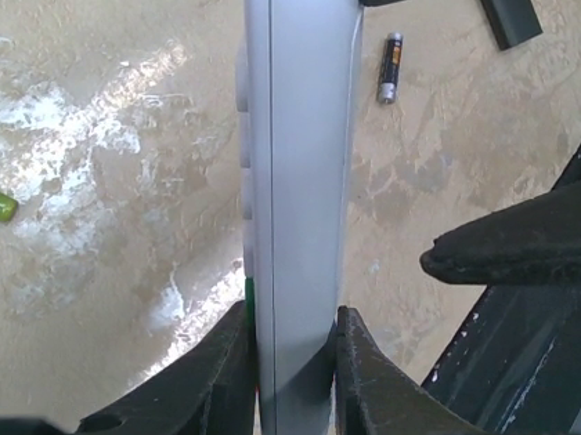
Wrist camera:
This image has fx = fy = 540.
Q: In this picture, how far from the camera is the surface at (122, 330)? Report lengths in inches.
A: 9.6
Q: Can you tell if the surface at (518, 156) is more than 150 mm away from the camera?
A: yes
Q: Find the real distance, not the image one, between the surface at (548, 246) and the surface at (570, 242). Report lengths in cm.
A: 0.4
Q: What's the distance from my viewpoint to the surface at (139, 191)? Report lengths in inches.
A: 10.0
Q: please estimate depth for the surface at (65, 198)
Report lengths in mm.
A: 241
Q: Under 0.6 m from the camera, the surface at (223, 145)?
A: yes
